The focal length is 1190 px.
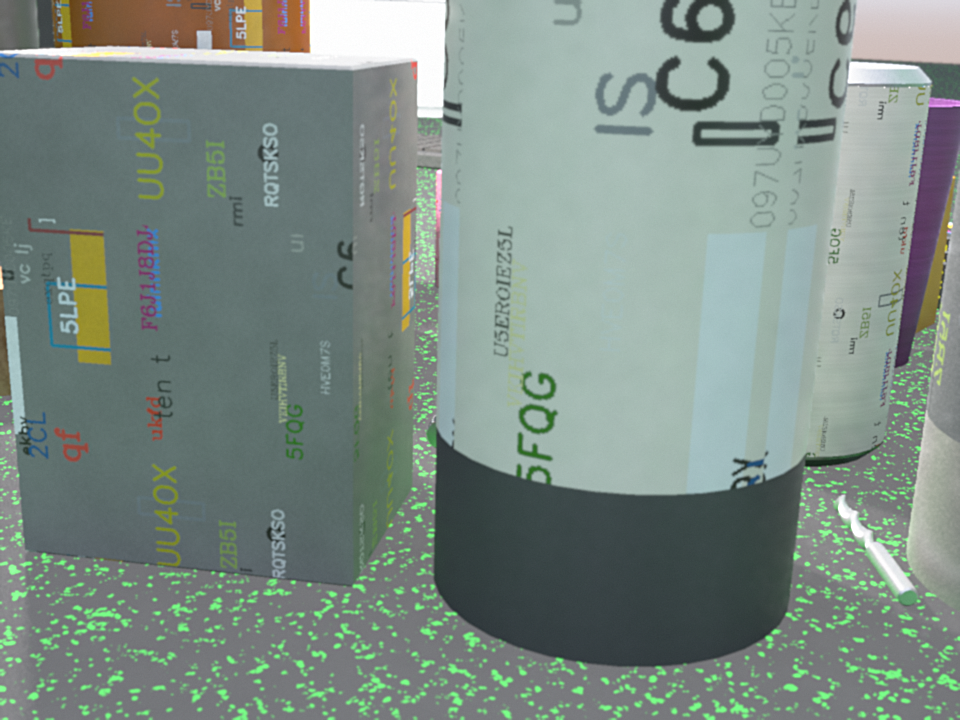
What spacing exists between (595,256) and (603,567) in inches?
2.60

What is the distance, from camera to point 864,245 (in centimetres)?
35.1

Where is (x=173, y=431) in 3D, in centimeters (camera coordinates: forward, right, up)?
(28.3, -7.3, -1.7)

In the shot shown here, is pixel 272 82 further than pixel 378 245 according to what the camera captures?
No

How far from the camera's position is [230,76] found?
257 millimetres

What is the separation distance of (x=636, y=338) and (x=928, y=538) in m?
0.111

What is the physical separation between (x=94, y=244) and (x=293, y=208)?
0.049 m

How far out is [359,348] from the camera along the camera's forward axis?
0.901ft

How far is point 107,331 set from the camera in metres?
0.278

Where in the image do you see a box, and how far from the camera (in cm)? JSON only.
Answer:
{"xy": [210, 304], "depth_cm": 27.2}

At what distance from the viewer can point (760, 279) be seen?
23.6 centimetres

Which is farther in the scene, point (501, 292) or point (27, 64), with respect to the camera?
point (27, 64)

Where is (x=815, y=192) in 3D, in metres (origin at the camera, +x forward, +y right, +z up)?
(0.241, 0.068, 0.034)

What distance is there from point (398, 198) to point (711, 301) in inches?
3.90

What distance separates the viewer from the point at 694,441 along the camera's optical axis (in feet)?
0.793

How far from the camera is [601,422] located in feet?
0.788

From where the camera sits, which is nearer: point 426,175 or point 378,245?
point 378,245

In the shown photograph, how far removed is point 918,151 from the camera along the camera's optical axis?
0.356 metres
